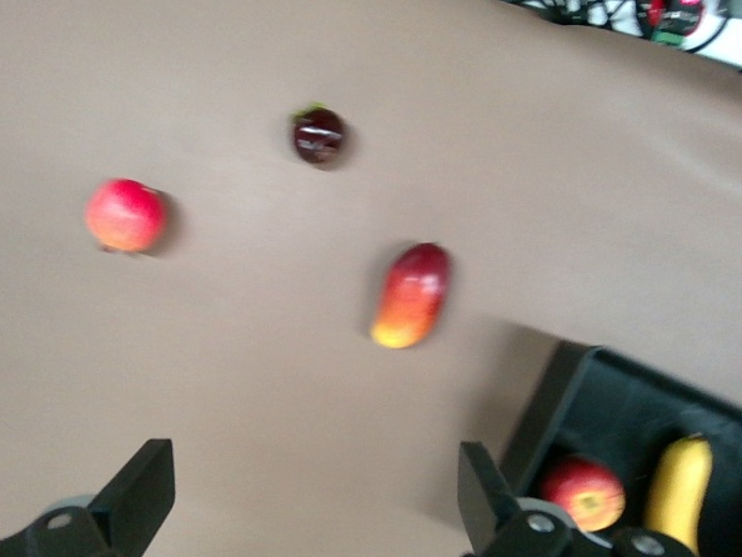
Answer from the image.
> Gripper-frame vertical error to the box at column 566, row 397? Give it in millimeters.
down by 69 mm
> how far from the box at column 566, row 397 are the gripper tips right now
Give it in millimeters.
approx. 360 mm
